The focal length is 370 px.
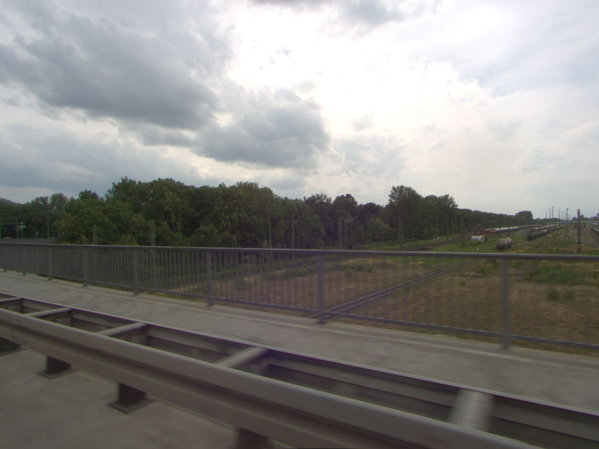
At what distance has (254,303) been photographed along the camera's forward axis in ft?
159

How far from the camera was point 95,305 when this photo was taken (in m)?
6.86

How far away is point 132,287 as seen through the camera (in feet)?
26.3

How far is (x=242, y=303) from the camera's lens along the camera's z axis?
161 ft

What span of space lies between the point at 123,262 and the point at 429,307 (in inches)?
1599

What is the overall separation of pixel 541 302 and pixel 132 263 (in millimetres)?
50037

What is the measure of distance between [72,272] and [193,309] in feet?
122

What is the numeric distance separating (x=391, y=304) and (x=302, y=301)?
11575mm

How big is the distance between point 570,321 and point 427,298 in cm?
1662

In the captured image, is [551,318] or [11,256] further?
[551,318]

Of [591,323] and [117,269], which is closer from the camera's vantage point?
[117,269]

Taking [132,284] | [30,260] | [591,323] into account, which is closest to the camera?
[132,284]

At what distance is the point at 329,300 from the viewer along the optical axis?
160 feet

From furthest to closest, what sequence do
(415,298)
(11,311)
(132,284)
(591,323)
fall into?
(415,298)
(591,323)
(132,284)
(11,311)

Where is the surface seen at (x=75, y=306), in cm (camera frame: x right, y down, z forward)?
(-407, 144, 692)

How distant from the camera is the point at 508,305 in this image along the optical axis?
1662 inches

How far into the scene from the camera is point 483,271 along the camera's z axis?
6761 centimetres

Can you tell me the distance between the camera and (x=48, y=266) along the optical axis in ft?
36.2

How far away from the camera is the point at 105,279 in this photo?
29.1 feet

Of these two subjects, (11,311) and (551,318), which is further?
(551,318)

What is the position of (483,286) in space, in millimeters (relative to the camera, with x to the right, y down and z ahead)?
(29268, 9434, 56519)

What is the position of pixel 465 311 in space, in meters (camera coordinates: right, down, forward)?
(18.91, 9.47, 40.54)

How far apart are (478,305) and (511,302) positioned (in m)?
4.46
